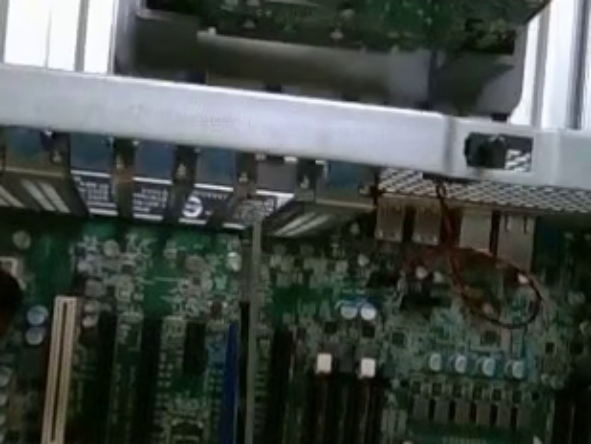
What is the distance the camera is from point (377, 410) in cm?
36.5

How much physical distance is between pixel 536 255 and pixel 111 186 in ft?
0.74

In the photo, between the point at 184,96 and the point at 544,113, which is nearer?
the point at 184,96

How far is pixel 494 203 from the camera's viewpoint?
0.32 m

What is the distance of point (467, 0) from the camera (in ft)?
1.10

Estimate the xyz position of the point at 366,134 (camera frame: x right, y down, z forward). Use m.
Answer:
(0.019, -0.024, 0.222)

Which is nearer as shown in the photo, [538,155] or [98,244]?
[538,155]

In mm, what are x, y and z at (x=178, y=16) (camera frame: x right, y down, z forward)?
(-53, -92, 350)

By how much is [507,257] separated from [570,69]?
12.7cm

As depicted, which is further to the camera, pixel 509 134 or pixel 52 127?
pixel 509 134

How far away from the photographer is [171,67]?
0.38 m

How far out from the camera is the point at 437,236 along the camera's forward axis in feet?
1.21

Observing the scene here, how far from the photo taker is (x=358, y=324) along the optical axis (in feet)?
1.21

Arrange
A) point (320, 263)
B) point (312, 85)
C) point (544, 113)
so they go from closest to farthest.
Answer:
point (320, 263) < point (312, 85) < point (544, 113)

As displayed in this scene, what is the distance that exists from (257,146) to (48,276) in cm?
17.1

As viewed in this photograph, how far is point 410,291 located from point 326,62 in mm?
121

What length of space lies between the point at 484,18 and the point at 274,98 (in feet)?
0.55

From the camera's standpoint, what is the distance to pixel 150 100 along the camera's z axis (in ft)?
0.69

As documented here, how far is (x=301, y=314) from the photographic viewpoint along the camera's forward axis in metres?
0.36

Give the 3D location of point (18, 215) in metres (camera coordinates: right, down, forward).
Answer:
(-0.130, -0.004, 0.344)

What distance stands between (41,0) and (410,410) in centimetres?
27.1

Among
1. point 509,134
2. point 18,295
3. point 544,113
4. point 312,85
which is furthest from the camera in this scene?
point 544,113

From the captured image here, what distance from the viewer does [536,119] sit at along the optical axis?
426 mm
